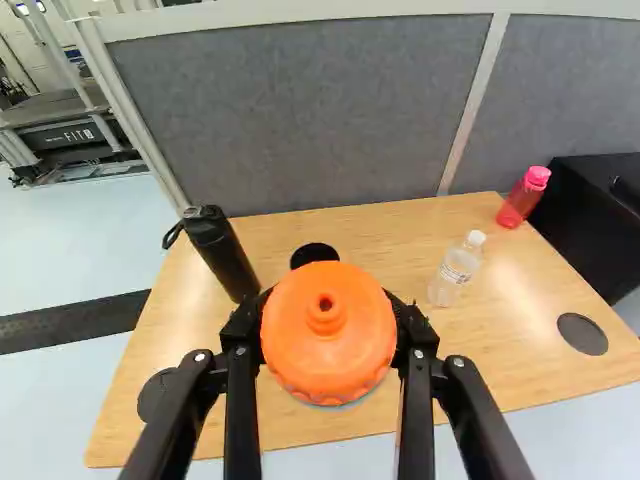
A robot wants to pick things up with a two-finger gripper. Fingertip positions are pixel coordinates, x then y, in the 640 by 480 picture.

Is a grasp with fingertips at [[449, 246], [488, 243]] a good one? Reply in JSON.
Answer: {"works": true}

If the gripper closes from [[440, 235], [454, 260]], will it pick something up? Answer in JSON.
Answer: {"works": false, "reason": "misses"}

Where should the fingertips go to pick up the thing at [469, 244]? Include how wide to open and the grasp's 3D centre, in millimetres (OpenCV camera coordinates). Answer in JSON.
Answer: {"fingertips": [[461, 237], [489, 253]], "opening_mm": 54, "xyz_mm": [270, -8, 434]}

